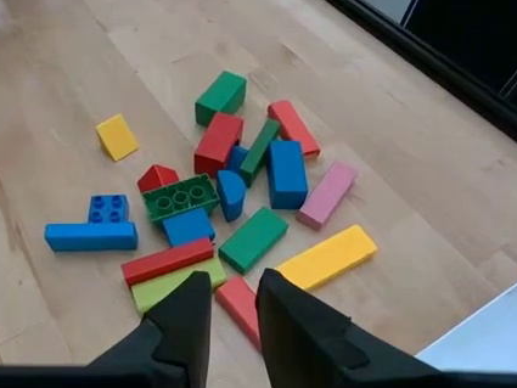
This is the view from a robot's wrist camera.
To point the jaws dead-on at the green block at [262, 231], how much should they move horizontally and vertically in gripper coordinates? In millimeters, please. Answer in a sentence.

The alignment correction needed for the green block at [262, 231] in gripper coordinates is 43 mm to the right and 79 mm down.

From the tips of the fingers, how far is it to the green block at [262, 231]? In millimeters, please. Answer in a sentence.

From the end effector fingertips to the green block at [262, 231] it is 240 mm.

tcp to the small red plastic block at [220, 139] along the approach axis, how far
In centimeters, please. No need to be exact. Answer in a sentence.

The axial distance from the jaws to the small red plastic block at [220, 139] is 29 cm.

